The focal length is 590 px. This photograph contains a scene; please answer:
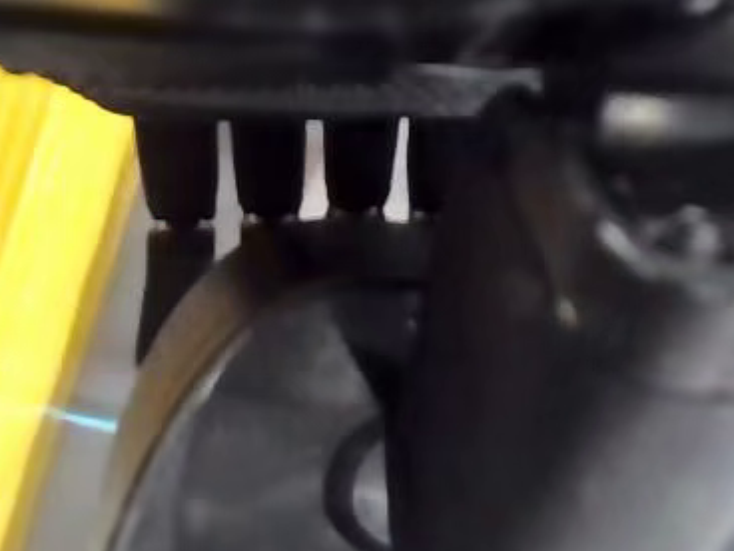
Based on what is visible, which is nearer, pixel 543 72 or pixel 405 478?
pixel 543 72

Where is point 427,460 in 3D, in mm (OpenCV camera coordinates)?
(8, 23, 78)

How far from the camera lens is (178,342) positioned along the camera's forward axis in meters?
0.094

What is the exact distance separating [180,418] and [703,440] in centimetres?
6.3

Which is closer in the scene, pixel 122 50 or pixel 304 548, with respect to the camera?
pixel 122 50

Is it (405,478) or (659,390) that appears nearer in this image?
(659,390)

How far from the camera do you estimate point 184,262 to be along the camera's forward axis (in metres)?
0.122

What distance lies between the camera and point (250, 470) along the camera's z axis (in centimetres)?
9.0

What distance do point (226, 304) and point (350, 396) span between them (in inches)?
0.90

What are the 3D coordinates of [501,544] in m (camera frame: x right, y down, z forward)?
(0.015, 0.029, 0.069)

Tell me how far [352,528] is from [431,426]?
0.094ft

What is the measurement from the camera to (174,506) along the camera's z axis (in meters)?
0.090

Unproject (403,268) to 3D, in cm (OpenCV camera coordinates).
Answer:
(0.5, -0.1, 8.7)

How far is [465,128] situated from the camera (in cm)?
6.9

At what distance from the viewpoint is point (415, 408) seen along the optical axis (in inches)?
3.12

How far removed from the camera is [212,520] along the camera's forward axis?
9.3cm

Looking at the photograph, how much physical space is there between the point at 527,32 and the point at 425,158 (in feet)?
0.200

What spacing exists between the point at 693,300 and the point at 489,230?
19mm

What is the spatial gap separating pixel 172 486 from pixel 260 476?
0.043ft

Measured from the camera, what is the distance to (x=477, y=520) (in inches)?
2.79

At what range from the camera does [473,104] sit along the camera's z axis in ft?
0.229
